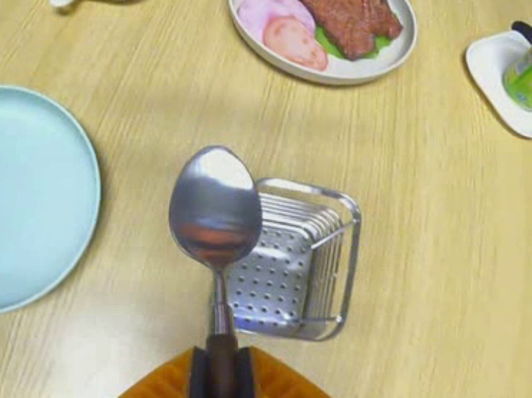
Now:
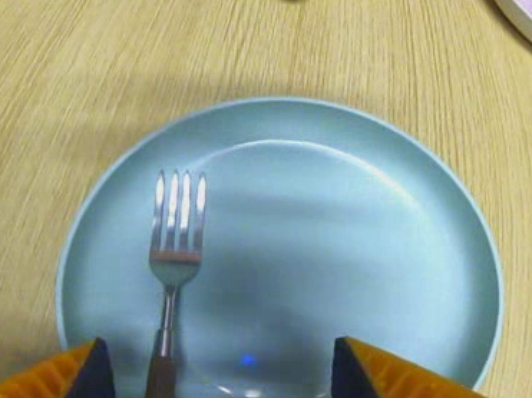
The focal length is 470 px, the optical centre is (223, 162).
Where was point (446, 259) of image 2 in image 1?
[82, 195]
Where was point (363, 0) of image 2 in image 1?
[117, 12]
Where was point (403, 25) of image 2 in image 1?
[138, 31]
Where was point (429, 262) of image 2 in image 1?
[70, 195]
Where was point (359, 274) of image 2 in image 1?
[25, 196]
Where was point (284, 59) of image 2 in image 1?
[37, 59]
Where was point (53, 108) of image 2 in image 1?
out of view
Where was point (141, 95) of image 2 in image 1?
out of view
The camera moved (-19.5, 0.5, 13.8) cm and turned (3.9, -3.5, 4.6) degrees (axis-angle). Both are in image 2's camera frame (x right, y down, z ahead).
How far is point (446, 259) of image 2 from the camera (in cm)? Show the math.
Match in image 1: (82, 195)
Lens distortion: too large to triangulate
Depth ≈ 21.2 cm
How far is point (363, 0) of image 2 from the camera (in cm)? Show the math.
Match in image 1: (117, 12)
Lens distortion: too large to triangulate
Depth ≈ 31.8 cm
